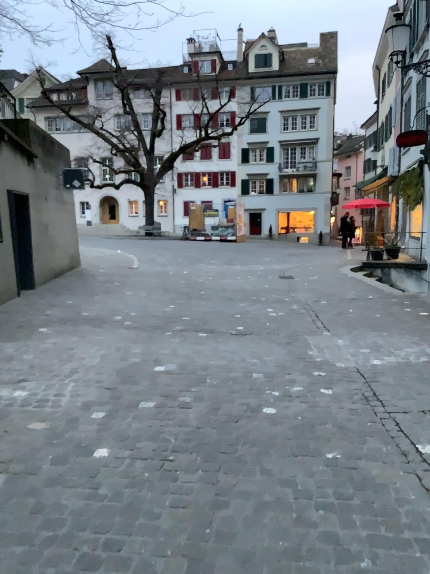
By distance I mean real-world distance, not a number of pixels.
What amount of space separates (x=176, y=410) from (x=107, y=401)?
532mm

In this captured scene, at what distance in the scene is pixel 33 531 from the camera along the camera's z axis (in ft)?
6.63

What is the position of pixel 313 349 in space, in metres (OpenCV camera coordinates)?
(1.04, 0.72, 4.99)

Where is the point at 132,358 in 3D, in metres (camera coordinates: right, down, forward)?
(-0.78, 0.74, 4.56)

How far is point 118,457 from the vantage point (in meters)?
2.66

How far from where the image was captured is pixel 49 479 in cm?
241

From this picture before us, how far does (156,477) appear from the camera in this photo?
8.07 feet

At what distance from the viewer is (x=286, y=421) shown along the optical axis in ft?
10.5

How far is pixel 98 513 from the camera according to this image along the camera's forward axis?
84.6 inches

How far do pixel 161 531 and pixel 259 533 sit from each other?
42cm

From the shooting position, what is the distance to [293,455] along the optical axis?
2.73 meters

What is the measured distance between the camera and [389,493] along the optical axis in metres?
2.37

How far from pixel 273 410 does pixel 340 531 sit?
135 cm

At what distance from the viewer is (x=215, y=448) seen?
2797 mm

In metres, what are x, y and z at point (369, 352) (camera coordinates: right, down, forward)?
(1.60, 0.74, 4.93)

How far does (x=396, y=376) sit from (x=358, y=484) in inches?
77.1

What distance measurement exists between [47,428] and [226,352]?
2190mm
